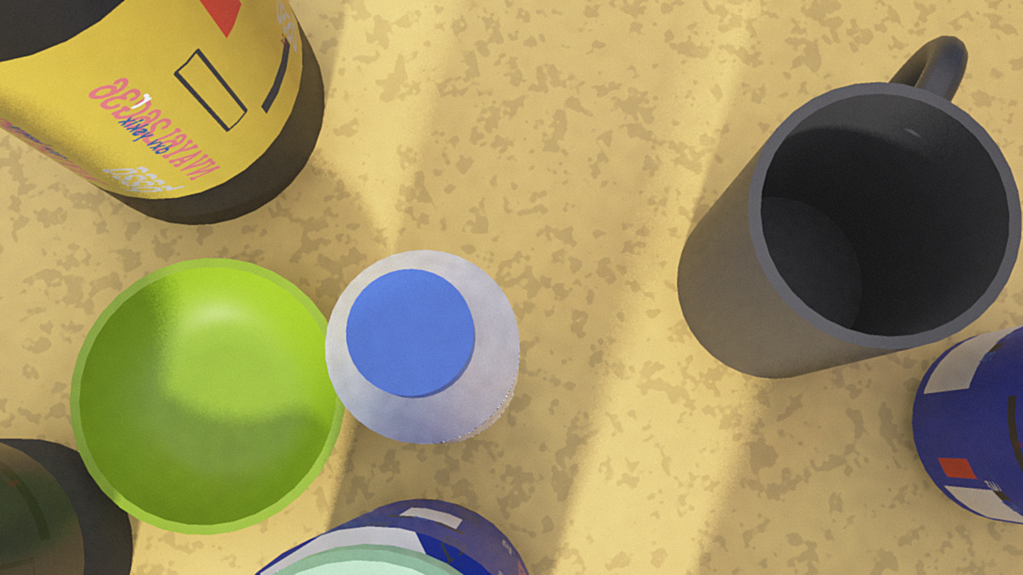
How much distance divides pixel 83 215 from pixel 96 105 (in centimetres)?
13.4

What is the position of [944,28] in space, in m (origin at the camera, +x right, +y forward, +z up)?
(0.154, 0.374, 0.093)

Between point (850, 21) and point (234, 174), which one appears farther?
point (850, 21)

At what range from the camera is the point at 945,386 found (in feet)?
1.07

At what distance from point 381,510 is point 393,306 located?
0.07m

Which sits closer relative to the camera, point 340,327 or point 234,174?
point 340,327

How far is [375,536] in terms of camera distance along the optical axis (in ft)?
0.74

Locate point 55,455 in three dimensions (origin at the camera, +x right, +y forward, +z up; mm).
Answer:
(-144, 331, -53)

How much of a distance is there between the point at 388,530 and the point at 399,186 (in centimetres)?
16.6

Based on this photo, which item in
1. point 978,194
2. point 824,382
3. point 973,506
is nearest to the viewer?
point 978,194

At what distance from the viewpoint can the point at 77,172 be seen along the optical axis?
0.30 m

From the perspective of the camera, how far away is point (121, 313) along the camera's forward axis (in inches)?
13.23

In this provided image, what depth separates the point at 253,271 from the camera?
33.5 cm

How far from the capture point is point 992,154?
25.2 centimetres

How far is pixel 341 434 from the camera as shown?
0.35 m

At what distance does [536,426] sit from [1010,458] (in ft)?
0.47

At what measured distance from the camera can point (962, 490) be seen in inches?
12.82
